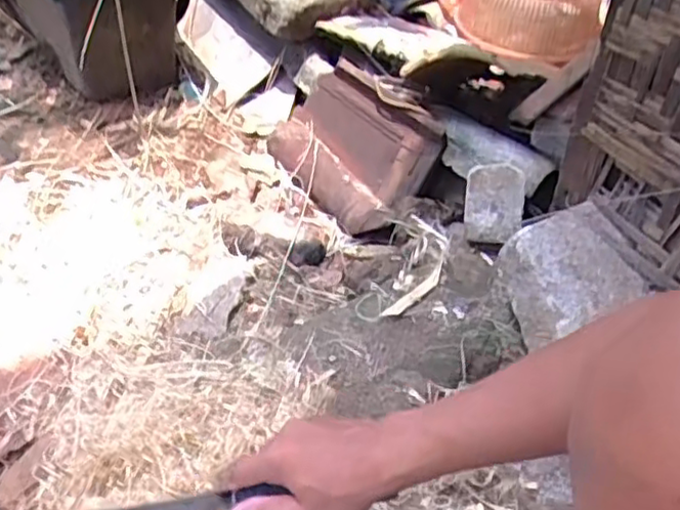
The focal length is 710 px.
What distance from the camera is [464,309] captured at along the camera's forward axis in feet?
2.865

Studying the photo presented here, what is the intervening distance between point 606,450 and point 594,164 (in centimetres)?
69.3

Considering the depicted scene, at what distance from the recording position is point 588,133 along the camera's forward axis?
0.830 metres

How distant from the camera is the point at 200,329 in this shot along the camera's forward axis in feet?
2.934

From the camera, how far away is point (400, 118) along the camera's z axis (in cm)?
103.4

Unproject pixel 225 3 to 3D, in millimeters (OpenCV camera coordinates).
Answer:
(-199, -437, 1235)

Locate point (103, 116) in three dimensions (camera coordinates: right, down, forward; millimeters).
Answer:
(-384, -226, 1154)

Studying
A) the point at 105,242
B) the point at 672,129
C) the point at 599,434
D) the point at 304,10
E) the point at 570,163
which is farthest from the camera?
the point at 304,10

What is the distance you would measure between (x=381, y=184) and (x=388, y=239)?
3.45 inches

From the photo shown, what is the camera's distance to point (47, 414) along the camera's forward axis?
766 millimetres

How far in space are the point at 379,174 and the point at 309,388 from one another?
41.9 centimetres

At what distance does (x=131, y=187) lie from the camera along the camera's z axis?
1.085 m

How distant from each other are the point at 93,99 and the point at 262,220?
0.393 meters

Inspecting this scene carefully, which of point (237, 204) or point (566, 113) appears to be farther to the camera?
point (237, 204)

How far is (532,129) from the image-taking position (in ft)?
3.140

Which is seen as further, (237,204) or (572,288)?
(237,204)

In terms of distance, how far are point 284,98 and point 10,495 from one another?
2.528 feet

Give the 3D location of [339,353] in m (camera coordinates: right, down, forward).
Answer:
(-0.001, 0.116, 0.830)

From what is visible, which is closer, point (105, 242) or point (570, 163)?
point (570, 163)

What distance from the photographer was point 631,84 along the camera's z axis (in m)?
0.761

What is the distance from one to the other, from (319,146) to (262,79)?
213 millimetres

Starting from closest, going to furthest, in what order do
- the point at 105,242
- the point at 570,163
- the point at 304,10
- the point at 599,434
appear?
the point at 599,434 < the point at 570,163 < the point at 105,242 < the point at 304,10

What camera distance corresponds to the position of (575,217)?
831 mm
